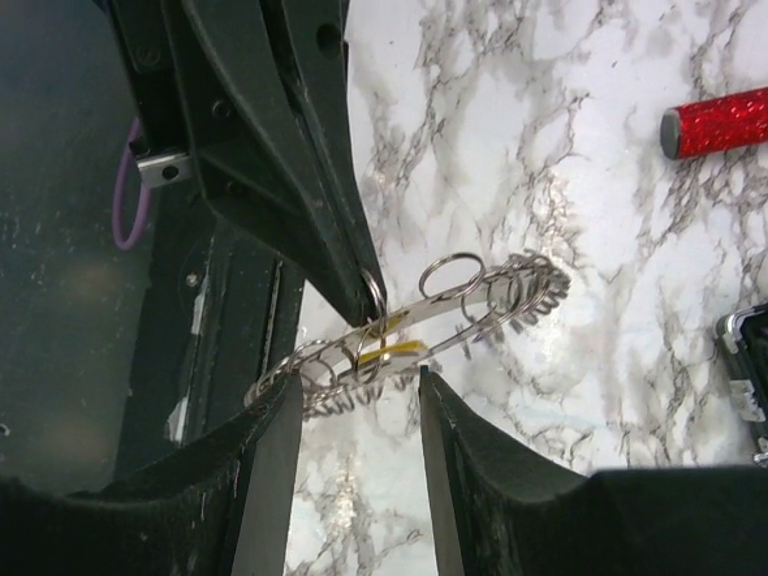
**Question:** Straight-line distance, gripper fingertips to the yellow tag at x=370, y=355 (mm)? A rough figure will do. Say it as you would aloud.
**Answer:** Thirteen millimetres

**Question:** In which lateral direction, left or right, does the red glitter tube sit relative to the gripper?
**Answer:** Right

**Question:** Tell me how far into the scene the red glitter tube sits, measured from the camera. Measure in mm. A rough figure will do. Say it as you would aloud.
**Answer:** Three hundred sixty millimetres

